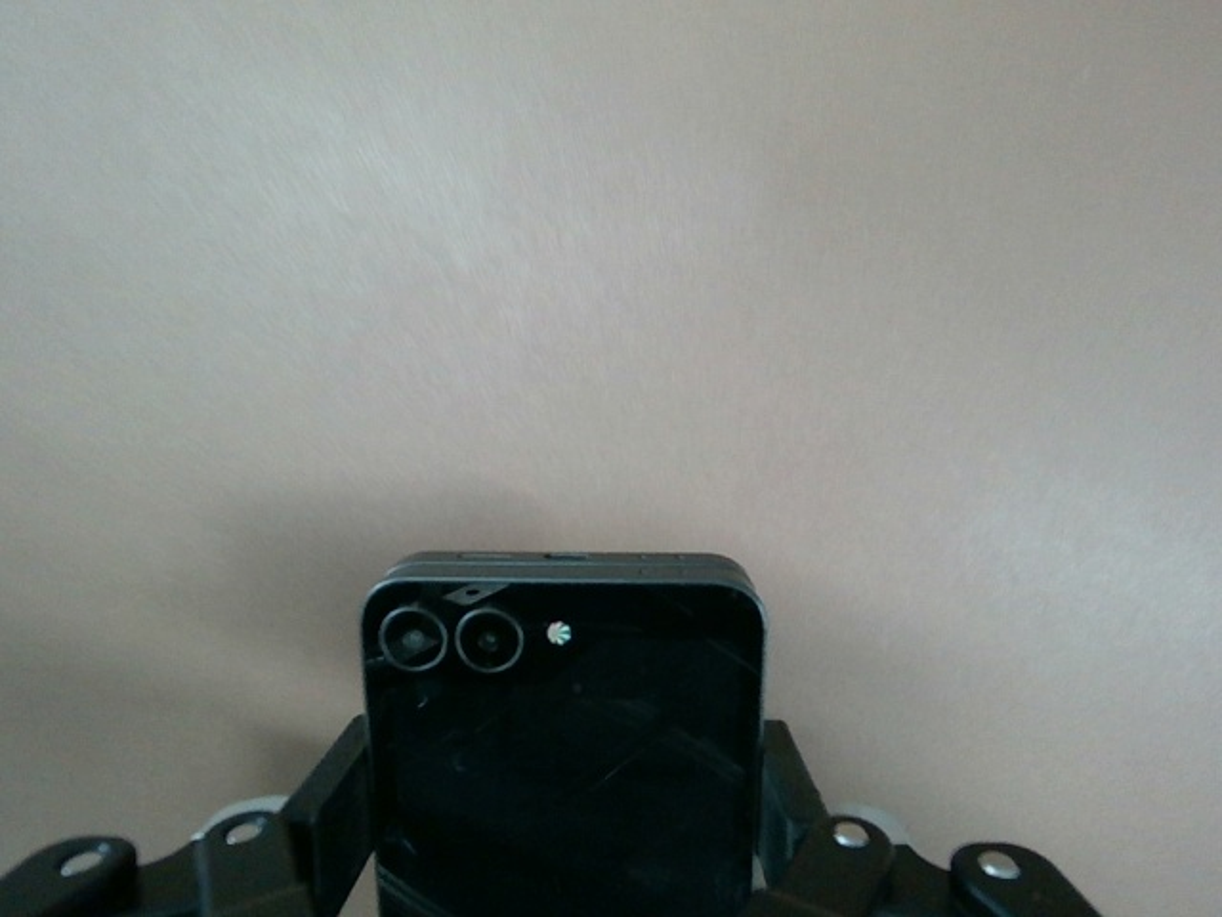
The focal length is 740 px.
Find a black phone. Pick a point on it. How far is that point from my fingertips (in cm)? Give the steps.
Where the fingertips would meet: at (570, 746), depth ≈ 16.4 cm
Black phone: at (566, 702), depth ≈ 13.9 cm
Ahead = object depth - fingertip depth = 13.9 - 16.4 = -2.5 cm
Right of the fingertips ≈ 0.1 cm
Down from the fingertips ≈ -1.8 cm
Straight-line distance = √(ahead² + right² + down²) = √((-2.5)² + 0.1² + (-1.8)²) = 3.1 cm
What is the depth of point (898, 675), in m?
0.199
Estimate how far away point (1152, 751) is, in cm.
21.0
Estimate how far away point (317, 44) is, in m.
0.171
